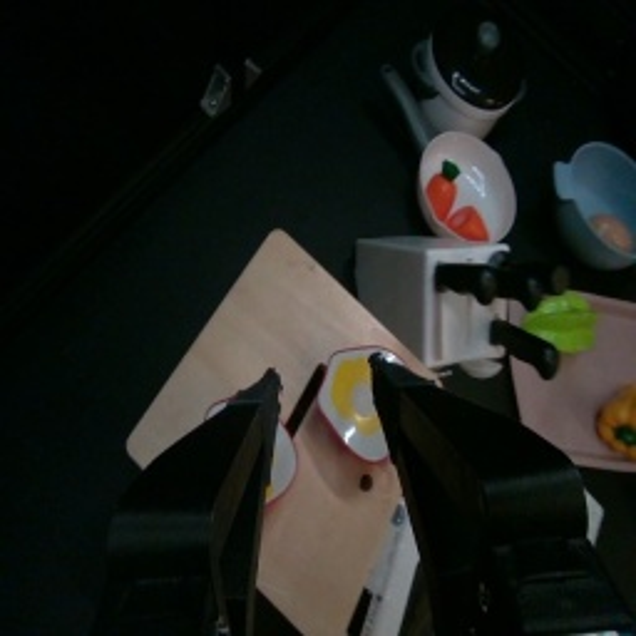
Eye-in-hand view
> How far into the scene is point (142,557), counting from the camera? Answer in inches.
2.7 inches
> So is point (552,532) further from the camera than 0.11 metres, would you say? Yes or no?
no
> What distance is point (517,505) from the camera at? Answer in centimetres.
7.1 centimetres
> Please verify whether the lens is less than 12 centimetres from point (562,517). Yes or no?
yes
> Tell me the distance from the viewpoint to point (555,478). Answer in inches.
2.9 inches
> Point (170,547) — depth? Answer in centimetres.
6.9 centimetres
